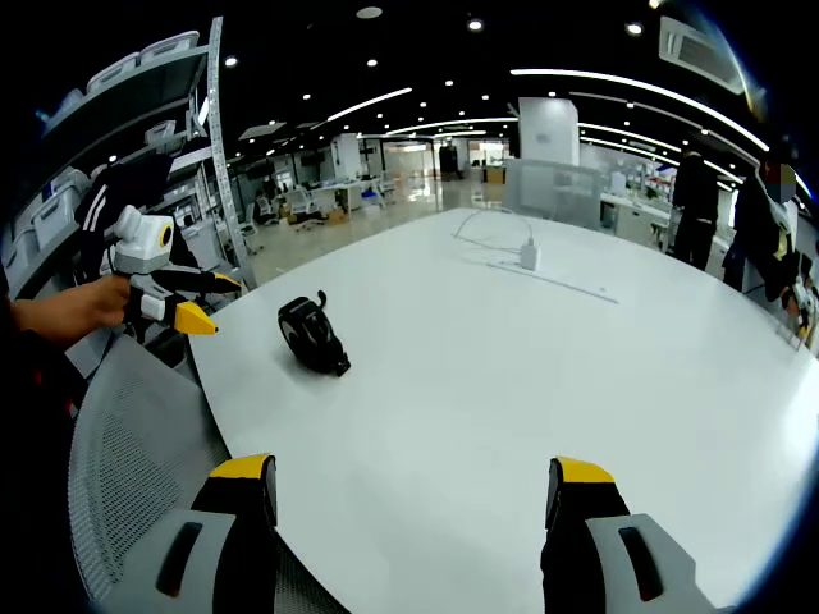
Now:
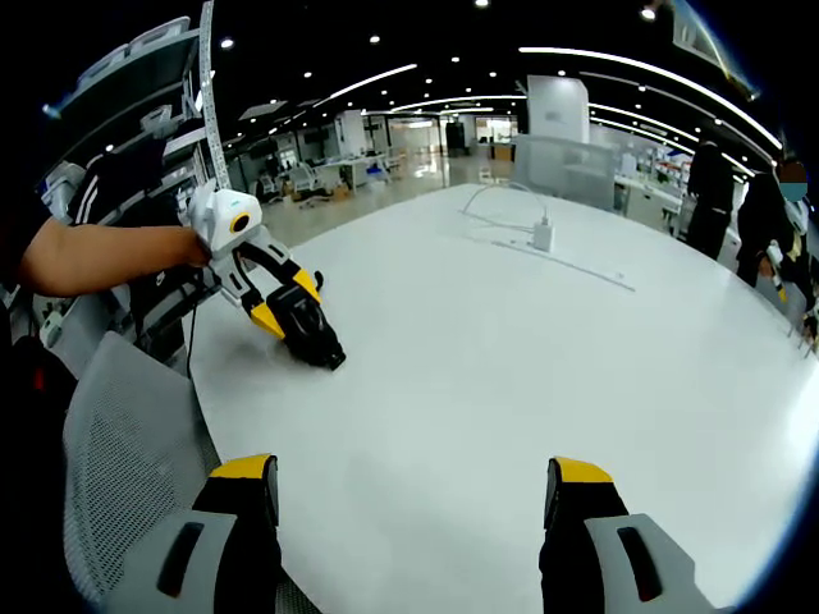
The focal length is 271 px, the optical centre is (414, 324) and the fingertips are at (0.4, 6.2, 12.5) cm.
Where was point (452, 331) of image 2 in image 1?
[447, 344]
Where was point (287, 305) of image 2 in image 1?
[299, 316]
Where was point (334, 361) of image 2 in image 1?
[340, 368]
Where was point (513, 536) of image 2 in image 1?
[512, 545]
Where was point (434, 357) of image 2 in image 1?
[430, 367]
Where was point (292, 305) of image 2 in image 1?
[304, 316]
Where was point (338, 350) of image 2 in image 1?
[344, 358]
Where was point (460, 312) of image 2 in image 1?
[454, 327]
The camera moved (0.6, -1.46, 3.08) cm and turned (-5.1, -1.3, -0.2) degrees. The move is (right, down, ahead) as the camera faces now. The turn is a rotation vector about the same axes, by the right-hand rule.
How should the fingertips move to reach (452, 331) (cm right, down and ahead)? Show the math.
In image 1: (447, 344)
Lens distortion: too large to triangulate
Estimated depth ≈ 32.0 cm
Right of the camera = (x − centre x) × depth / focal length = (452 − 414) × 32.0 / 271 = 4.5 cm
Down from the camera = (y − centre y) × depth / focal length = (331 − 324) × 32.0 / 271 = 0.8 cm
Offset = (right, down, depth) − fingertips = (4.5, 0.8, 32.0) − (0.4, 6.2, 12.5) = (4.1, -5.4, 19.5) cm
Would the fingertips close on that exact spot? no
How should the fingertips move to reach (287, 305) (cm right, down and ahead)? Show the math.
In image 1: (299, 316)
Lens distortion: too large to triangulate
Estimated depth ≈ 26.9 cm
Right of the camera ≈ -13.6 cm
Down from the camera ≈ -2.1 cm
Offset = (right, down, depth) − fingertips = (-13.6, -2.1, 26.9) − (0.4, 6.2, 12.5) = (-14.0, -8.3, 14.4) cm
Would the fingertips close on that exact spot? no
